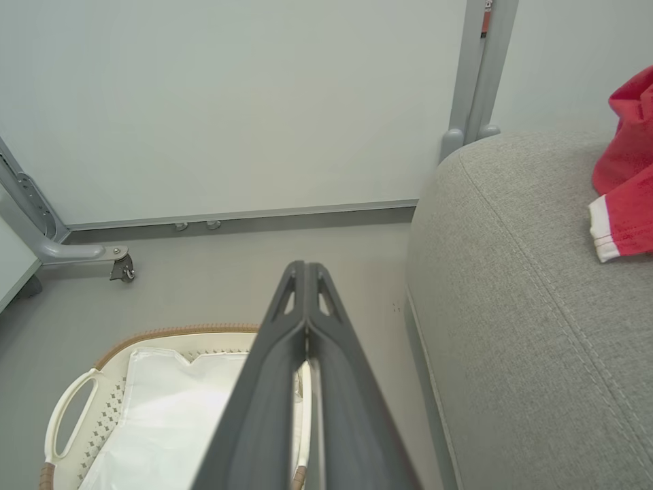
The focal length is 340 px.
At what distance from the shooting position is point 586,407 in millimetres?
204

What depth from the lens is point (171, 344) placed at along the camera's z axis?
1.524 ft

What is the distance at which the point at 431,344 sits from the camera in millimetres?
410

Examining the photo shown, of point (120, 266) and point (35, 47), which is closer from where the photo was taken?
point (35, 47)

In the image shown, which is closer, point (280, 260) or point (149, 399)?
point (149, 399)

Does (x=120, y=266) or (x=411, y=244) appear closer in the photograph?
(x=411, y=244)

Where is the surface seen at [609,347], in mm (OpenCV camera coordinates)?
(169, 61, 211)

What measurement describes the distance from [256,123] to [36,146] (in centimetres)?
49.8

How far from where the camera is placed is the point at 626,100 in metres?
0.270

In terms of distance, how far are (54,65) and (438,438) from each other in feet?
2.948

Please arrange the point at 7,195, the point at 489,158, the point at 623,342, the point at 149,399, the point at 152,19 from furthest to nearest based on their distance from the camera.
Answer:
the point at 7,195 → the point at 152,19 → the point at 149,399 → the point at 489,158 → the point at 623,342

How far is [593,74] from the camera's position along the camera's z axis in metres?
0.614

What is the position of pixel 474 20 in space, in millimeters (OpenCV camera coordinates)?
(243, -370, 560)

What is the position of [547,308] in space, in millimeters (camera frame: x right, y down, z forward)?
(154, 45, 247)

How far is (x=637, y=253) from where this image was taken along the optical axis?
0.231 meters

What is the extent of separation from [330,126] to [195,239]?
0.450 metres

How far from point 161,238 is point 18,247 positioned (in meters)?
0.308

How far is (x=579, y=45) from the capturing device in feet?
1.919

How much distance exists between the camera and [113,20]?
0.524m

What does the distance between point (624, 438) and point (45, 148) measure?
964 millimetres

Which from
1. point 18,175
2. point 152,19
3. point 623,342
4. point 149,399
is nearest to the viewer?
point 623,342

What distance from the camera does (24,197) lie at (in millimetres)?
710

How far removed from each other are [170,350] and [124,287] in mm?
363
